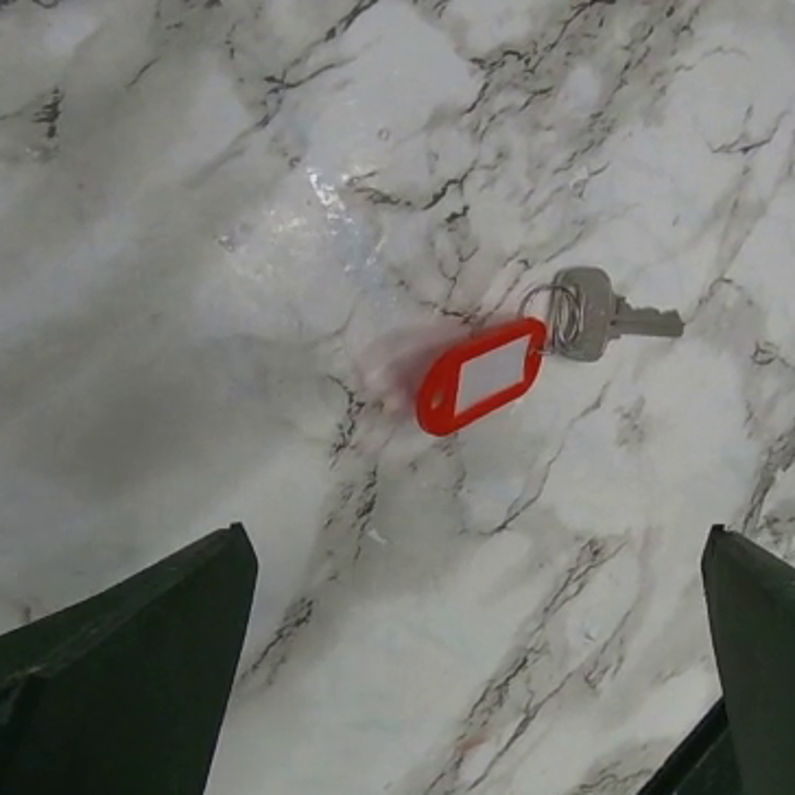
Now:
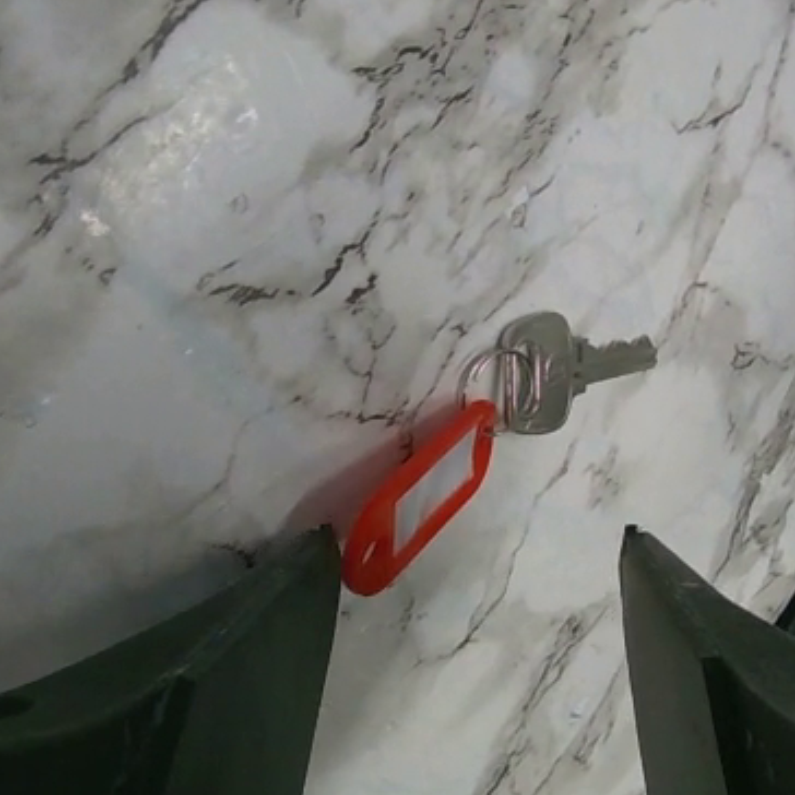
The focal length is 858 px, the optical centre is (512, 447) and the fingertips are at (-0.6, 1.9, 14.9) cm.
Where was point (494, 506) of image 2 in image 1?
[537, 415]
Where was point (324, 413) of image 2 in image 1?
[418, 299]
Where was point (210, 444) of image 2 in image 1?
[338, 299]
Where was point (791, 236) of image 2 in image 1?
out of view
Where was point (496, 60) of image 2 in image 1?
[572, 70]
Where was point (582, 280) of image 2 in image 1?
[624, 250]
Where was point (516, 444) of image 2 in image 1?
[560, 367]
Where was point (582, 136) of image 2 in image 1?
[633, 138]
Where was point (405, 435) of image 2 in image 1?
[474, 333]
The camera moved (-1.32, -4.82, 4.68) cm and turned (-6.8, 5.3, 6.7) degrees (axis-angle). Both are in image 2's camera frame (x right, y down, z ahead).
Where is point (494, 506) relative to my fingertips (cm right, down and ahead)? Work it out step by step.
Match in image 1: (537, 415)
Lens distortion: small
Without the rotation = (537, 415) rotated by (6.8, -5.3, -6.7) degrees = (447, 314)
Shift in y = 314 − 506 = -192 px
Pixels from centre = 314 − 447 = -133 px
Depth = (focal length × move down − pixels from centre × move ahead) ÷ shift = (858 × (-4.82) − (-133) × 4.68) ÷ (-192) = (-4135.56 − (-622.44)) ÷ (-192) = -3513.12 ÷ (-192) = 18.3 cm
Right of the camera = (x − centre x) × depth ÷ focal length = (494 − 512) × 18.3 ÷ 858 = -0.4 cm
Down from the camera = (y − centre y) × depth ÷ focal length = (506 − 447) × 18.3 ÷ 858 = 1.3 cm
Offset = (right, down, depth) − fingertips = (-0.4, 1.3, 18.3) − (-0.6, 1.9, 14.9) = (0.2, -0.6, 3.4) cm
Between the fingers? no
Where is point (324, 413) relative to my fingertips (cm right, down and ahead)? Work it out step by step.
Match in image 1: (418, 299)
Lens distortion: small
Without the rotation = (418, 299) rotated by (6.8, -5.3, -6.7) degrees = (309, 206)
Shift in y = 206 − 413 = -207 px
Pixels from centre = 206 − 447 = -241 px
Depth = (focal length × move down − pixels from centre × move ahead) ÷ shift = (858 × (-4.82) − (-241) × 4.68) ÷ (-207) = (-4135.56 − (-1127.88)) ÷ (-207) = -3007.68 ÷ (-207) = 14.5 cm
Right of the camera = (x − centre x) × depth ÷ focal length = (324 − 512) × 14.5 ÷ 858 = -3.2 cm
Down from the camera = (y − centre y) × depth ÷ focal length = (413 − 447) × 14.5 ÷ 858 = -0.6 cm
Offset = (right, down, depth) − fingertips = (-3.2, -0.6, 14.5) − (-0.6, 1.9, 14.9) = (-2.6, -2.5, -0.4) cm
Between the fingers? no
